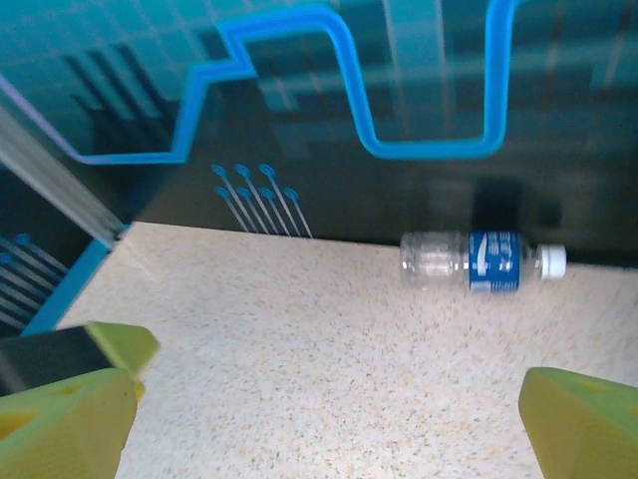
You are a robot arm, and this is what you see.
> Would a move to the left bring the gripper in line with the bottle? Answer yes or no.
No
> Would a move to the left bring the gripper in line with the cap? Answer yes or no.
No
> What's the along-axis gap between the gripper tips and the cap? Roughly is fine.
27 centimetres
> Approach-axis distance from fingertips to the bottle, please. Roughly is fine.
27 centimetres
